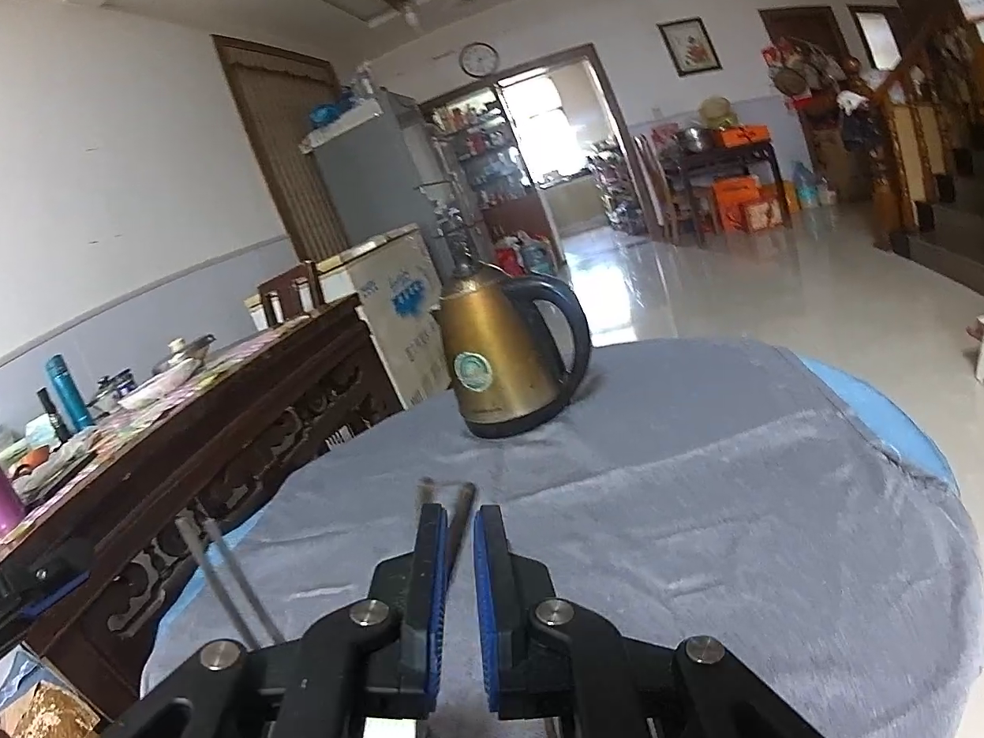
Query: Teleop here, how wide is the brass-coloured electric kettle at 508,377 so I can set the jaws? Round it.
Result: 19 cm
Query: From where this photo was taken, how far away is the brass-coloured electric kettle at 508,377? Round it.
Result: 60 cm
